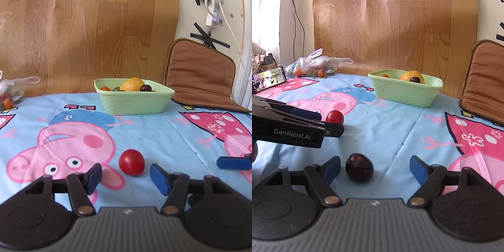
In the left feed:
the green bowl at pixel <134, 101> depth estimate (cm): 27.2
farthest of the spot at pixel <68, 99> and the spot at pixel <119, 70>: spot at pixel <119, 70>
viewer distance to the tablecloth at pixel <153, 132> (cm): 24.1
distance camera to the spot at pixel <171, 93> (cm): 28.3
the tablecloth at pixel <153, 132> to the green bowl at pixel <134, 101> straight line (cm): 7.2
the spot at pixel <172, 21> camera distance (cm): 37.0
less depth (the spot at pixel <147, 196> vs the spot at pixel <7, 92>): spot at pixel <147, 196>
